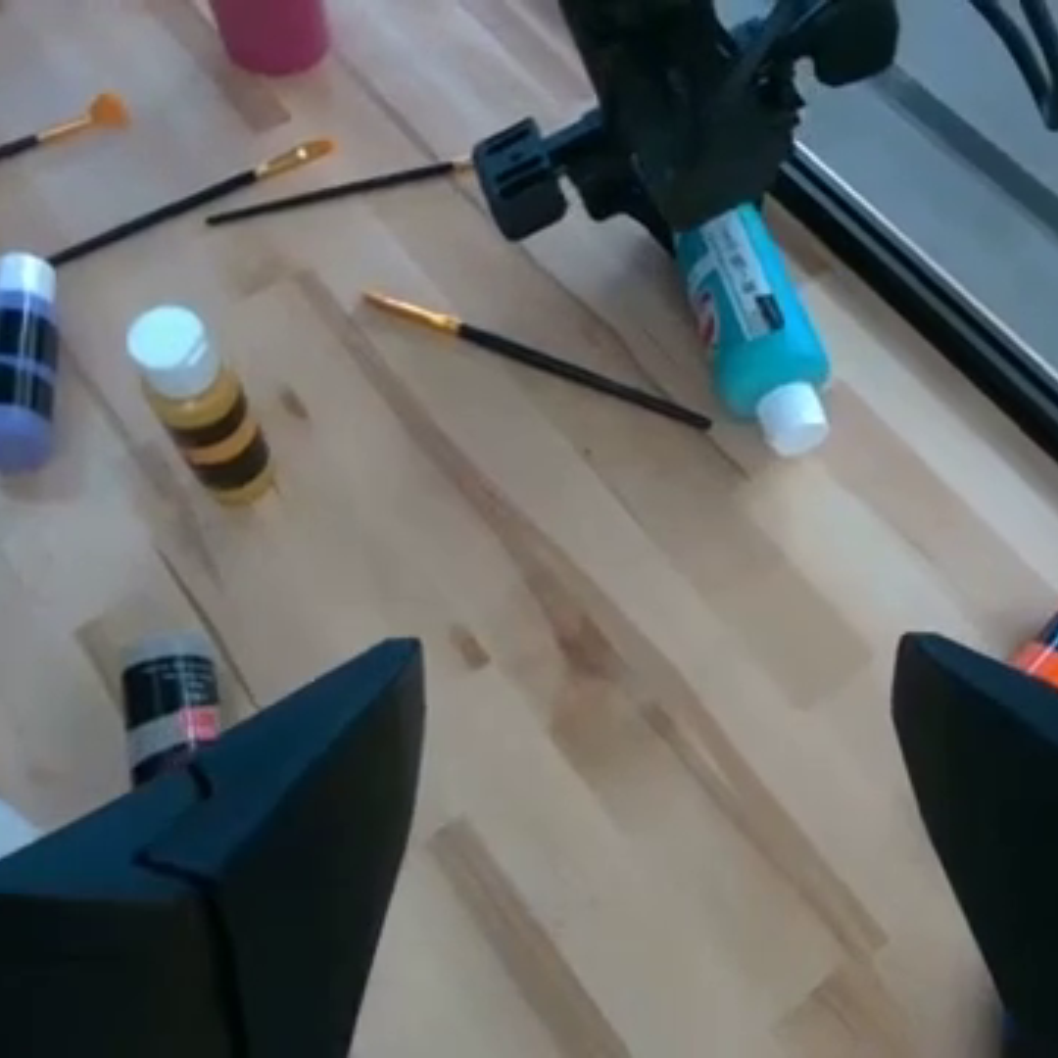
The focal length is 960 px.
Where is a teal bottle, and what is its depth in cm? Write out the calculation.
Position in the image: (745, 295)
Opposite edges: (716, 354), (804, 314)
Size in the image = sqrt((804 - 716)^2 + (354 - 314)^2) = 97 px
Physical size ≈ 4.4 cm
Depth = focal length * physical size / size in the image = 960 * 4.4 / 97 = 43.5 cm
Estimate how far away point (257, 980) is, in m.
0.065
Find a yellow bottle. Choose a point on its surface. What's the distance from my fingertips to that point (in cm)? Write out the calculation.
Where the fingertips would meet: pixel (685, 684), depth ≈ 10.9 cm
Yellow bottle: pixel (195, 392), depth ≈ 35.0 cm
Ahead = object depth - fingertip depth = 35.0 - 10.9 = 24.1 cm
Right of the fingertips ≈ -15.6 cm
Down from the fingertips ≈ -6.6 cm
Straight-line distance = sqrt(ahead^2 + right^2 + down^2) = sqrt(24.1^2 + (-15.6)^2 + (-6.6)^2) = 29.5 cm
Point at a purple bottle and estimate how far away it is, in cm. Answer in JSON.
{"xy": [4, 436], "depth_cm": 39.6}
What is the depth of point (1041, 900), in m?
0.080
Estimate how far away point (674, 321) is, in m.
0.477
